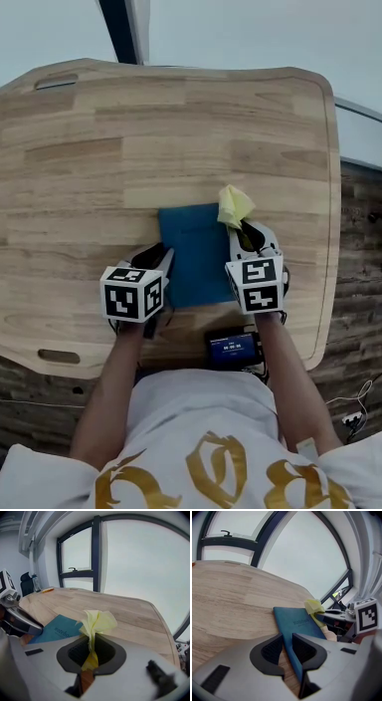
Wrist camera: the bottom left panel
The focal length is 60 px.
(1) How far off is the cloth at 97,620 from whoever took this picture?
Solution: 106 millimetres
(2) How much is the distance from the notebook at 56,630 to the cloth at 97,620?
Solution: 115 millimetres
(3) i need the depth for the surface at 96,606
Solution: 258 millimetres
